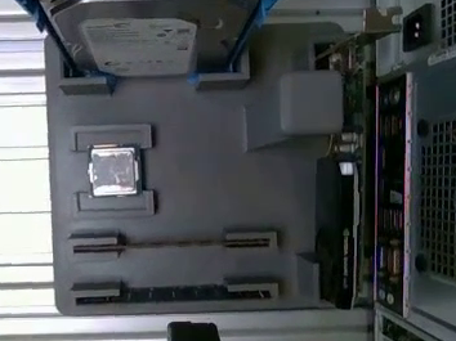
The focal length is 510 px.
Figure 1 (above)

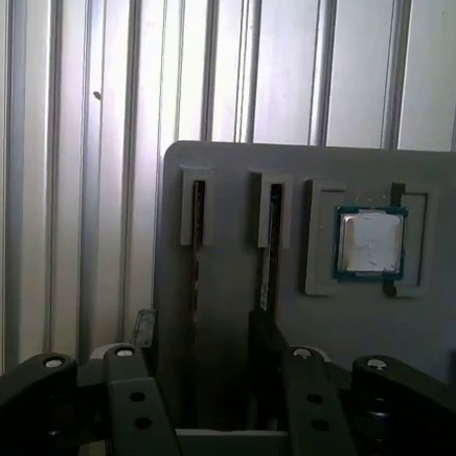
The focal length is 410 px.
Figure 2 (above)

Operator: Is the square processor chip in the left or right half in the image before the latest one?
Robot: left
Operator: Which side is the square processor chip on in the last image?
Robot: right
